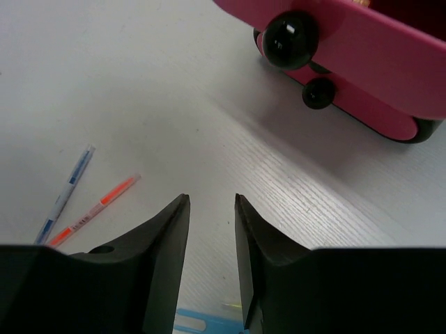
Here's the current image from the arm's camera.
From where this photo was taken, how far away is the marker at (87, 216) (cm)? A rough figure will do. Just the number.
32

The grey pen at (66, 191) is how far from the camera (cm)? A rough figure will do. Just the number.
33

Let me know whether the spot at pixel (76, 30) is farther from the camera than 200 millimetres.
Yes

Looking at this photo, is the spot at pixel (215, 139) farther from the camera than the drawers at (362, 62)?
Yes

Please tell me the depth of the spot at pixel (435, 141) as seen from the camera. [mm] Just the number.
258

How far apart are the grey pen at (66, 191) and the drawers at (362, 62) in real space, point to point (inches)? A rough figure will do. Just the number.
13

